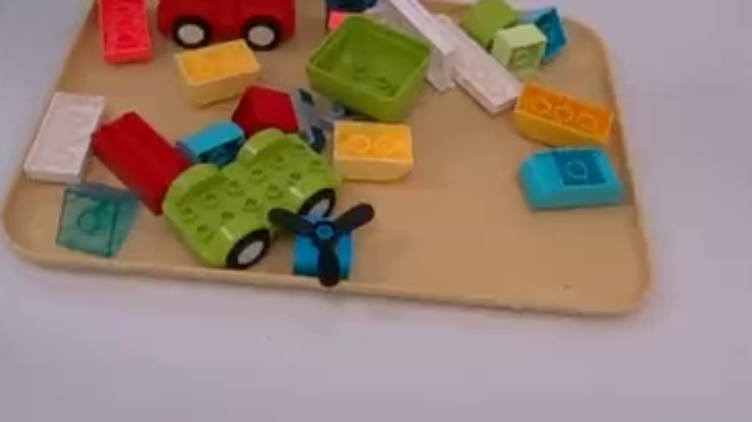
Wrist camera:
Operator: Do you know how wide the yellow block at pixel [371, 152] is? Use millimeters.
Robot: It measures about 47 mm.
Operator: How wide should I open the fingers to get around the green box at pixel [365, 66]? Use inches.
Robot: Looks like 2.7 in.
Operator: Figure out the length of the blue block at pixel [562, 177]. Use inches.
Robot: Maybe 2.4 in.
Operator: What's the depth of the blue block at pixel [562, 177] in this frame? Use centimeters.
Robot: The blue block at pixel [562, 177] sits about 50.8 cm away.
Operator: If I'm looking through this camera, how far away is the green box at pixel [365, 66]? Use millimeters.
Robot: About 548 mm from the camera.
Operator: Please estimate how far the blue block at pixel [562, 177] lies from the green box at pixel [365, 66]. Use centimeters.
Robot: Just about 15.2 cm.
